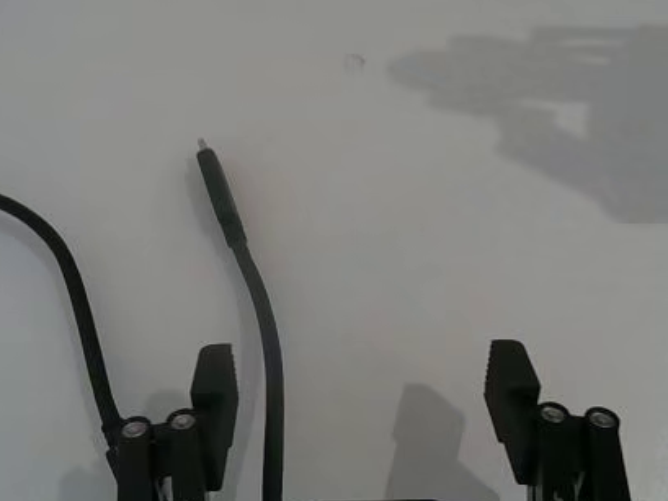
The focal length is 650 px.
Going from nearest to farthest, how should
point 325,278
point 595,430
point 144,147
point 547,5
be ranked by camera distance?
point 595,430, point 325,278, point 144,147, point 547,5

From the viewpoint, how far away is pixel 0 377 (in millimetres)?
191

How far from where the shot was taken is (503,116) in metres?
0.250

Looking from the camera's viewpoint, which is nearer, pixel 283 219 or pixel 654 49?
pixel 283 219

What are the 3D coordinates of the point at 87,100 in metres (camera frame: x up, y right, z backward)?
(0.058, -0.096, -0.257)

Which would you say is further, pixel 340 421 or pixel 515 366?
pixel 340 421

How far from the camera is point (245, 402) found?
18.8 cm

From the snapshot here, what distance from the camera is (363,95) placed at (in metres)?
0.257

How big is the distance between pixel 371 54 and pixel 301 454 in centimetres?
16.7

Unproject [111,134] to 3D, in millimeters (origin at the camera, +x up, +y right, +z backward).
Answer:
(43, -84, -247)

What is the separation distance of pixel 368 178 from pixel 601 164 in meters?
0.086

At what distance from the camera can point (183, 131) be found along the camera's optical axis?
0.813 ft

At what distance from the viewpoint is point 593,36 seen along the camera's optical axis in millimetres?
275

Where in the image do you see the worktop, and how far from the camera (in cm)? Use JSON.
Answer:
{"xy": [605, 284], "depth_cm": 20.9}

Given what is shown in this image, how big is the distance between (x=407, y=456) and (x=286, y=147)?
122 mm

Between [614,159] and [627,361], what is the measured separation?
0.268 feet

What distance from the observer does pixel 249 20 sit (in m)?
0.284

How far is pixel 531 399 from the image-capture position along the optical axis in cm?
15.3
